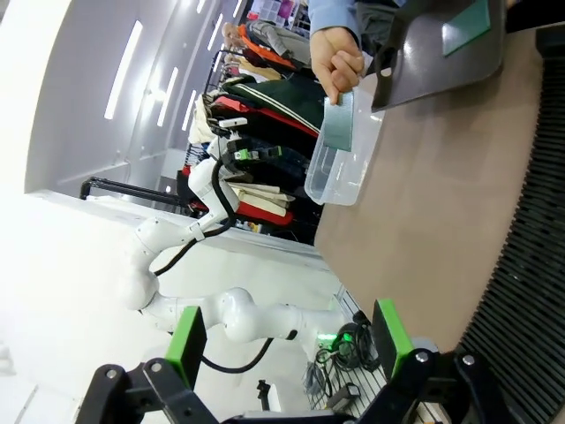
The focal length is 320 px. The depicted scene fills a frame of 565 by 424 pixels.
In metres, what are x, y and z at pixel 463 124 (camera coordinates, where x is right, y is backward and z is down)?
(0.314, -0.477, -0.166)

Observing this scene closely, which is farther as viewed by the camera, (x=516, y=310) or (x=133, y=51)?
(x=133, y=51)

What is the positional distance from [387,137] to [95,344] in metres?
2.421

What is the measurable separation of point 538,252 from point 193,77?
6.817m

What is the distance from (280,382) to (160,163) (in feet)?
18.472

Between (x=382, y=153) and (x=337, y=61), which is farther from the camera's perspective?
(x=382, y=153)

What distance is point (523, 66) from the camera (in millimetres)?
337

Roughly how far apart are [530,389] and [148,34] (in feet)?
13.581

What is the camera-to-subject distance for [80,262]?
1863mm

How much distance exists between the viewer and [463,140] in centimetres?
47.3

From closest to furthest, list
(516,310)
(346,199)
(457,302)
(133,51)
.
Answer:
(516,310) → (457,302) → (346,199) → (133,51)

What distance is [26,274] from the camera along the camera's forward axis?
5.944 feet

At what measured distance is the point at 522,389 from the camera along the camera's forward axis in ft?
0.774

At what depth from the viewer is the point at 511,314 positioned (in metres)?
0.291

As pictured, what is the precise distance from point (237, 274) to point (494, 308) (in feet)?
6.028

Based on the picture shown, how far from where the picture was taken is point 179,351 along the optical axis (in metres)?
0.106

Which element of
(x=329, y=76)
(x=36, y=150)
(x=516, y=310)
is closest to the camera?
(x=516, y=310)

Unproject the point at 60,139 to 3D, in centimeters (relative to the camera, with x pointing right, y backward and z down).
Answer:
(-175.4, -202.5, -63.4)

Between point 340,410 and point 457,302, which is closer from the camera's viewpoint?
point 457,302

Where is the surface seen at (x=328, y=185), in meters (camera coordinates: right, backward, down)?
(0.114, -0.785, -0.084)

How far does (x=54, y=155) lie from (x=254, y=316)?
216.2cm

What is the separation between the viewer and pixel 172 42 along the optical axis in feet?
13.428

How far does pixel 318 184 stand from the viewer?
3.149 feet
